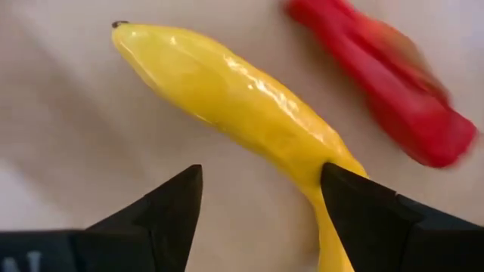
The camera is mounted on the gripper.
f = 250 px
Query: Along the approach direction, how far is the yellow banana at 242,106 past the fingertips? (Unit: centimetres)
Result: The yellow banana at 242,106: 1.1 cm.
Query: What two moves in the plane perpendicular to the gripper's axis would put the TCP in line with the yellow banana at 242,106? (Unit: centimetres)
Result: It's 1.0 cm left and 3.0 cm up in the gripper's frame.
